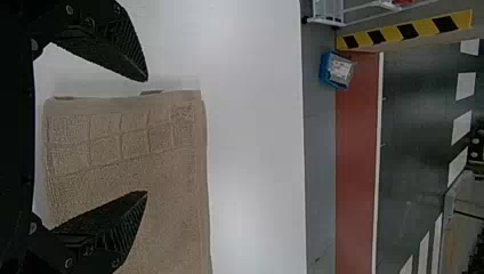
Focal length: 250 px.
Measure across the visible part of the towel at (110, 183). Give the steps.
Actual span: about 17.4 cm
Edges: (44, 185), (206, 181)
Span in the image = sqrt((206 - 44)^2 + (185 - 181)^2) = 162 px
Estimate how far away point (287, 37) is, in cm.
41.5
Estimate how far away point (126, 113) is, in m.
0.262
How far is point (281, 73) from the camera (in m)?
0.416
